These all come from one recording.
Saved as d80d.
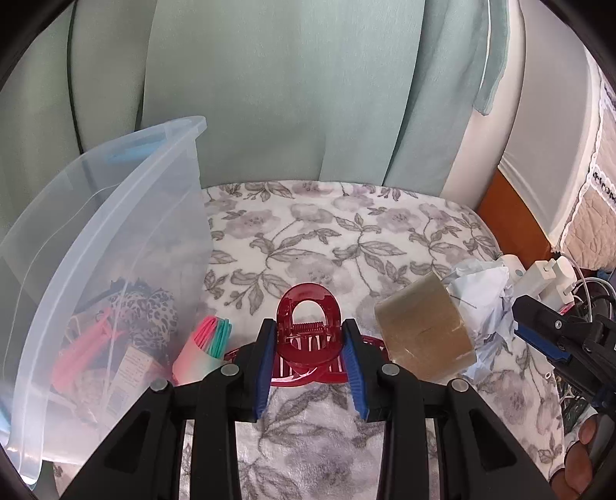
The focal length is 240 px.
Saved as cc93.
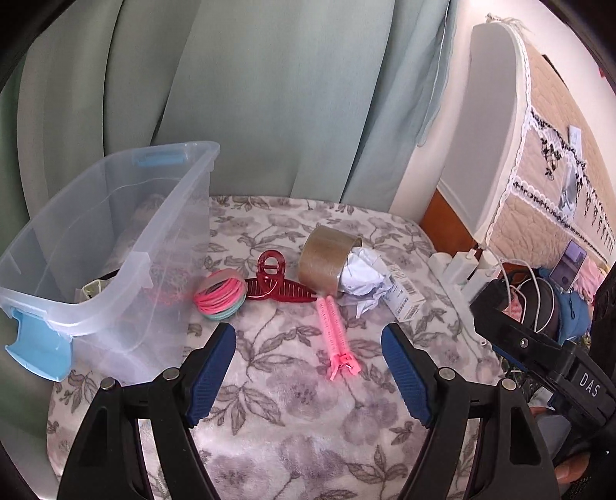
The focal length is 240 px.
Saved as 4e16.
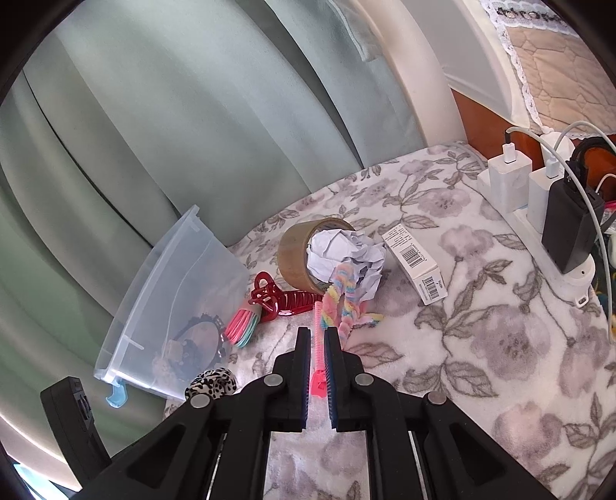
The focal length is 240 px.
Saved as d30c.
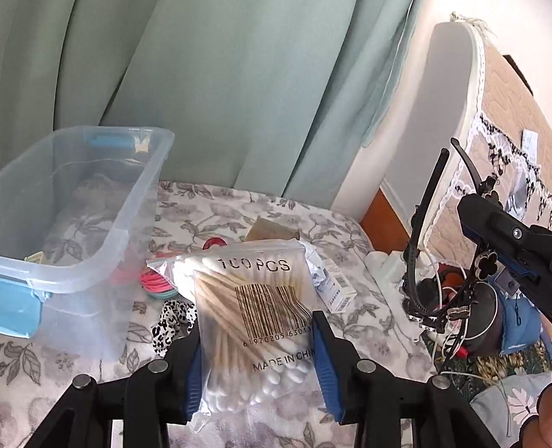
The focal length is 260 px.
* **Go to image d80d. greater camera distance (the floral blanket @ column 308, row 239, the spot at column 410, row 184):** The spot at column 410, row 184.
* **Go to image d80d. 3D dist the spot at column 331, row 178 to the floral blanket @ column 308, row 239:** 131mm.
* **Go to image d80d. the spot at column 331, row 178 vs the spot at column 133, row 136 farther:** The spot at column 331, row 178.
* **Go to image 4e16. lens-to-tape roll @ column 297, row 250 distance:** 236mm.
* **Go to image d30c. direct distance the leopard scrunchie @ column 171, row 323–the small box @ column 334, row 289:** 224mm.
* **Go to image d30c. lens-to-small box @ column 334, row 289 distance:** 357mm.
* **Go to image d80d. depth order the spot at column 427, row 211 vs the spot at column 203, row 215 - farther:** The spot at column 427, row 211.
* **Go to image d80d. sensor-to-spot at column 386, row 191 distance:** 379mm.
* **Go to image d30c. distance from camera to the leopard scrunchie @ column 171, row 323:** 246mm.
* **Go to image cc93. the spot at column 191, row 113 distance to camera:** 308mm.
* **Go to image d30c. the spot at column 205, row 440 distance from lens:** 178mm.
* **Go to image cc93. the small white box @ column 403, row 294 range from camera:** 291mm.
